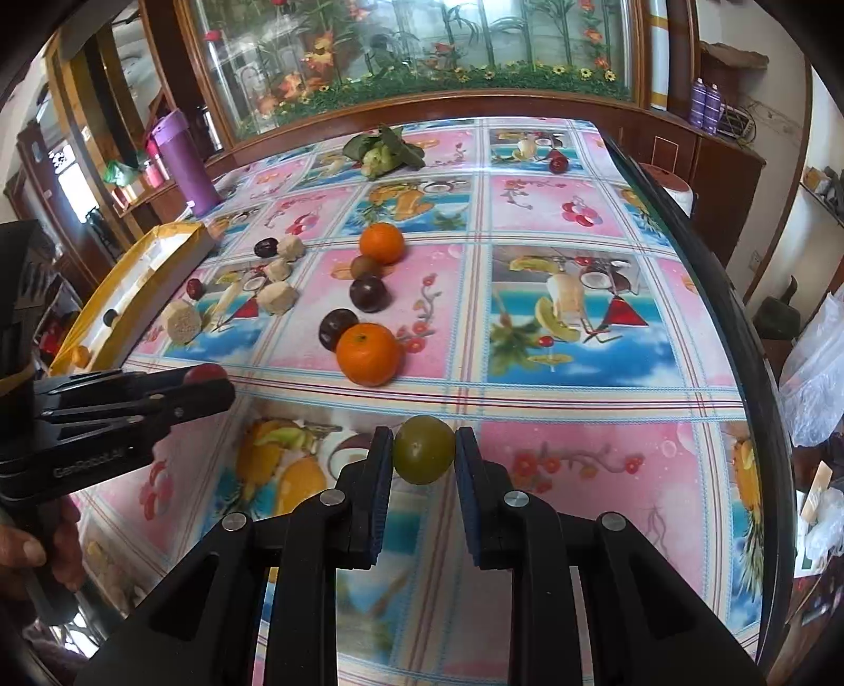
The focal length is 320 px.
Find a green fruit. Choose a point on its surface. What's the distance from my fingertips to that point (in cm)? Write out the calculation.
Where the fingertips would meet: pixel (422, 441), depth: about 12.9 cm
Green fruit: pixel (423, 446), depth: about 11.2 cm
Ahead = object depth - fingertip depth = 11.2 - 12.9 = -1.7 cm
Right of the fingertips: about 0.0 cm
Down from the fingertips: about -0.3 cm
Distance = sqrt(ahead^2 + right^2 + down^2) = sqrt((-1.7)^2 + 0.0^2 + (-0.3)^2) = 1.7 cm
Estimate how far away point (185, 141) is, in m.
0.37
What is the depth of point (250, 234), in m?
0.34
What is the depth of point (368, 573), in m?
0.12
